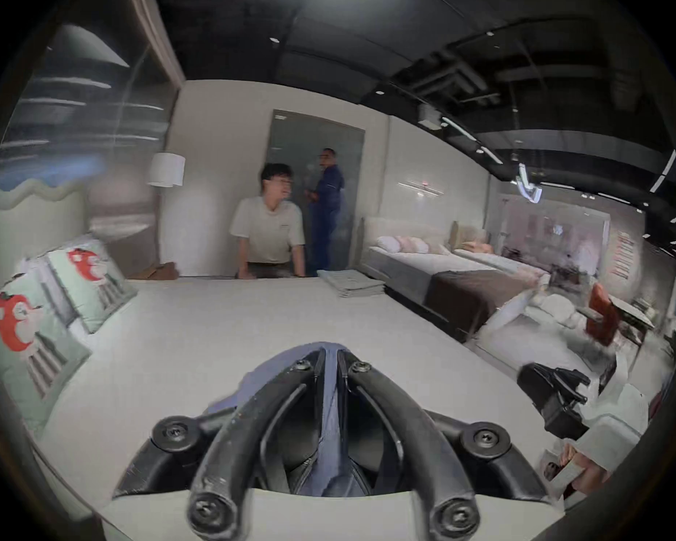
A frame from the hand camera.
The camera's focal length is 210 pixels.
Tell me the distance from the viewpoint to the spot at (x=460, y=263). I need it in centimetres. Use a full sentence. The spot at (x=460, y=263) is at a depth of 261.9 centimetres.
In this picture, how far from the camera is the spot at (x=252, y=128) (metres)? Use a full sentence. In this image, the depth of the spot at (x=252, y=128) is roughly 2.084 metres.
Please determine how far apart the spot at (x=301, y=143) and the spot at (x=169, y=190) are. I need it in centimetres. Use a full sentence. The 3D distance between the spot at (x=301, y=143) and the spot at (x=169, y=190) comes to 181.9 centimetres.
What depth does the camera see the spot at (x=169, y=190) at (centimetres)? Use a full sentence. The camera is separated from the spot at (x=169, y=190) by 183.8 centimetres.
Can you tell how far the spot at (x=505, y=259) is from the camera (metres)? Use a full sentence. From the lens, the spot at (x=505, y=259) is about 3.943 metres away.
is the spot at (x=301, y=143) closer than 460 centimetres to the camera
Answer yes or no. Yes.
